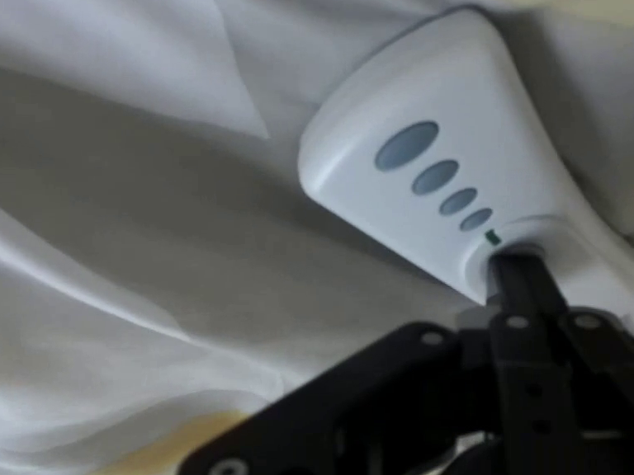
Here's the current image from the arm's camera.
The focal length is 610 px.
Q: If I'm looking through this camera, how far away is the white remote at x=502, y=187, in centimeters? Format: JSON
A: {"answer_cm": 14.3}
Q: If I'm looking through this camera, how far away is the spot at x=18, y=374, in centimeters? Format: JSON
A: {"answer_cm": 16.7}
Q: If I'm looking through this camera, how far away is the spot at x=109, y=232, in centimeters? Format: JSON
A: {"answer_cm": 16.6}
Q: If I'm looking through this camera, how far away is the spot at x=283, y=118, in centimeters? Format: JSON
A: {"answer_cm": 15.6}
